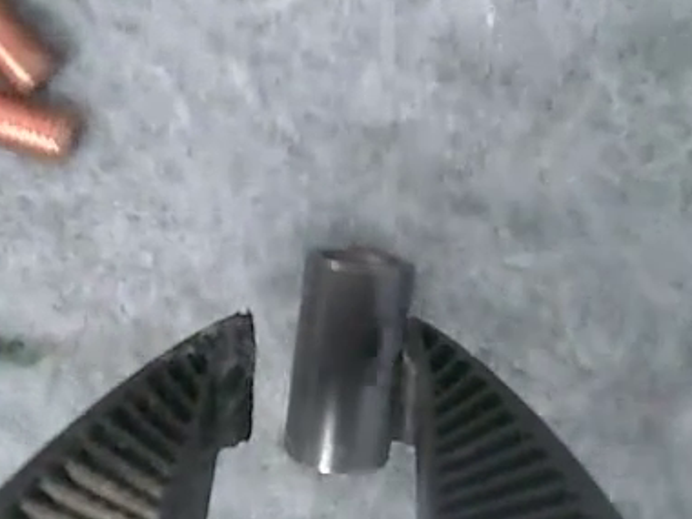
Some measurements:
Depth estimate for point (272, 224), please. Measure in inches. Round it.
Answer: I'd estimate 6 in.
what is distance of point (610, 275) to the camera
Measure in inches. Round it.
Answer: Close to 6 in.
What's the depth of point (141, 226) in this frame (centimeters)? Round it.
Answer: 15 cm from the camera.
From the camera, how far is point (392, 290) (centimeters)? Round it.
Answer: I'd estimate 13 cm.
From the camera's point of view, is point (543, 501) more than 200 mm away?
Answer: No.
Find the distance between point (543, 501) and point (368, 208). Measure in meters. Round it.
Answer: It comes to 0.07 m.
